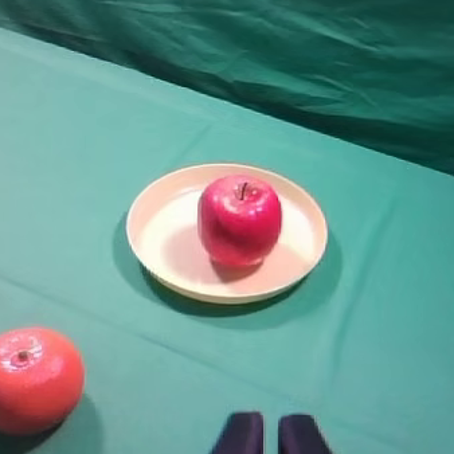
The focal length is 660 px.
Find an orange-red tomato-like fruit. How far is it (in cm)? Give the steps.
Pixel: (24, 379)
Endpoints: (27, 328), (27, 435)
Apparent span = 435 - 328 = 107 px
Actual span ≈ 7.3 cm
Depth = focal length · actual span / apparent span = 660 · 7.3 / 107 = 45.0 cm
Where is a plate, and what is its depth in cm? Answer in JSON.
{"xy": [161, 231], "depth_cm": 62.5}
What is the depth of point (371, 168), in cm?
73.1
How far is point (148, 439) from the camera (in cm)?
47.8
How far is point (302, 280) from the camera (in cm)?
60.2
